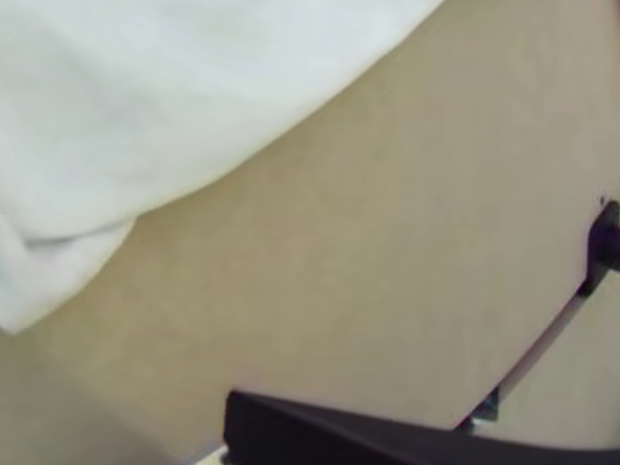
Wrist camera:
From the lens, point (233, 185) is about 190 mm away.
In this image, the depth of point (132, 268) is roughly 175 mm.
Measured from the camera, point (143, 349) is 185 mm away.
